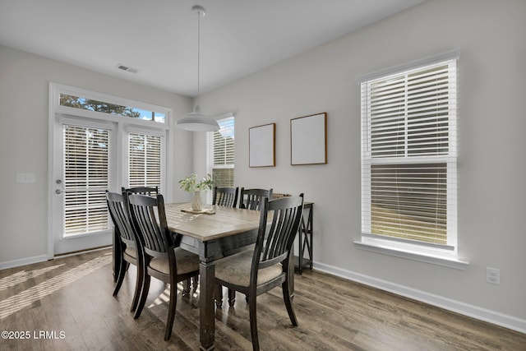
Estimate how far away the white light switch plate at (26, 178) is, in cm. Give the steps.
Edges: (16, 178), (35, 178)
True span ≈ 24.5 cm
Span in pixels = 35 - 16 = 19 px
Focal length ≈ 250 px
Distance from the camera = focal length * true span / span in pixels = 250 * 24.5 / 19 = 322.4 cm
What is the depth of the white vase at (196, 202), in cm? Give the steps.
Edges: (196, 191), (196, 211)
True span ≈ 20.5 cm
Span in pixels = 211 - 191 = 20 px
Distance from the camera = focal length * true span / span in pixels = 250 * 20.5 / 20 = 256.2 cm
